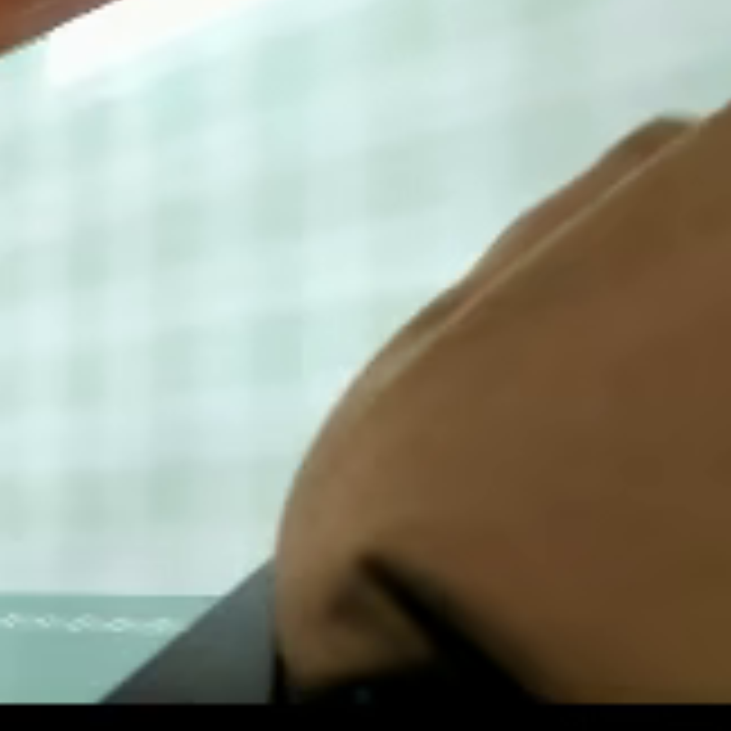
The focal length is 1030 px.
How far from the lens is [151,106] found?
2.140 feet

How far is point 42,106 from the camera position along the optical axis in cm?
71.3

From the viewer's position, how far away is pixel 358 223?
556mm

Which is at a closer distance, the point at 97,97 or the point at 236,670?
the point at 236,670

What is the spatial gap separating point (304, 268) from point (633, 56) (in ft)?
0.664

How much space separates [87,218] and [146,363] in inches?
4.51

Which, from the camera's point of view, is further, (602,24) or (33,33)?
(33,33)

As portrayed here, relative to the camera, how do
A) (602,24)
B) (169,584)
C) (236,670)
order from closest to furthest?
(236,670), (602,24), (169,584)

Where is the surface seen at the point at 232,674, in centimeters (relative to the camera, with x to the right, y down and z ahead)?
(-1.8, 4.2, 14.0)

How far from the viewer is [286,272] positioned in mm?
582

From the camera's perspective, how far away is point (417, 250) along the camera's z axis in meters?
0.536

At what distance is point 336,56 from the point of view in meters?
0.571

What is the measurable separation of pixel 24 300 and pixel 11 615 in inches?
8.57

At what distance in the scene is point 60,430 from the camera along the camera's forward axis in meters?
0.676

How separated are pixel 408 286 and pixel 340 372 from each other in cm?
6.0

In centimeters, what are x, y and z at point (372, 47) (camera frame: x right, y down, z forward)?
(0.3, -17.0, 55.8)

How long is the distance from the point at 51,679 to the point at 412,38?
18.03 inches

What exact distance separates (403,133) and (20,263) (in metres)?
0.317

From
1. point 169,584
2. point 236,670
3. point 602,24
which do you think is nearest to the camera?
point 236,670

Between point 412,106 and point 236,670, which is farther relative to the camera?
point 412,106

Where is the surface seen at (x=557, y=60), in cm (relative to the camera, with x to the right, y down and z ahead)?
(9.0, -14.3, 49.5)

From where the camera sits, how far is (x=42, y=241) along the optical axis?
702mm

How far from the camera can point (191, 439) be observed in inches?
24.07
